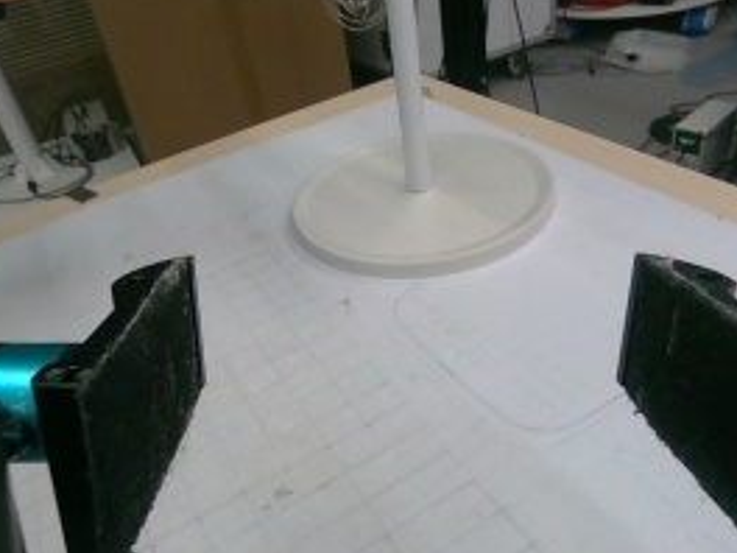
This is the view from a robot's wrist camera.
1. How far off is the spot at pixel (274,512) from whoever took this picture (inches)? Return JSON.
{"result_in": 11}
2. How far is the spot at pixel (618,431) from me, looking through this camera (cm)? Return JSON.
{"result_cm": 29}
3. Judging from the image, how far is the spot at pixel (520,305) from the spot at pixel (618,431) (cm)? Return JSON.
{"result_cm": 10}
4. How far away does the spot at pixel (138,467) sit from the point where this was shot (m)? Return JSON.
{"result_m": 0.08}
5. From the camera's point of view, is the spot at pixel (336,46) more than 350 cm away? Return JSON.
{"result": false}
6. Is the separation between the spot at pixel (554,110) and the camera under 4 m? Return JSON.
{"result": true}
